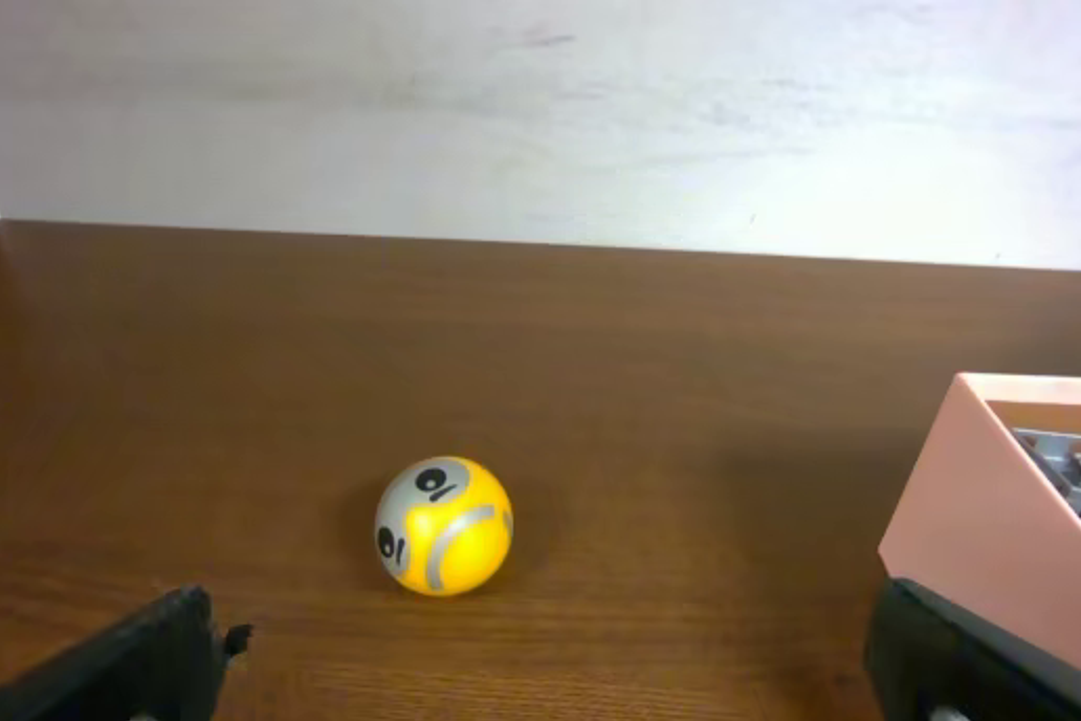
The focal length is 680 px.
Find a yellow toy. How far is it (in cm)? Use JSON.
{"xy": [445, 512], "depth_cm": 27.4}
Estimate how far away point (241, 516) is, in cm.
33.4
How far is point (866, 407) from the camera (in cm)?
42.4
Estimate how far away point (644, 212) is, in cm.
60.0
